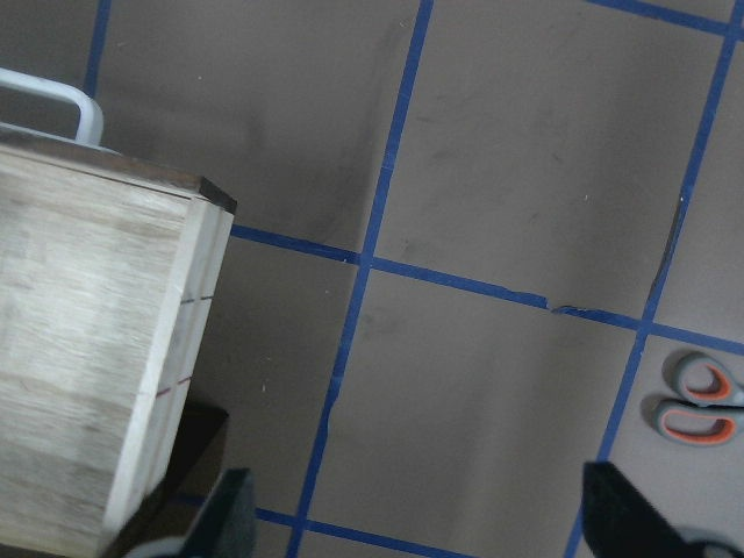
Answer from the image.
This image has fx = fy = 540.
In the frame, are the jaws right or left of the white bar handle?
right
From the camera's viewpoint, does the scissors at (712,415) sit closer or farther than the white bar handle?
farther
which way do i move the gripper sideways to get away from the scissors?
left
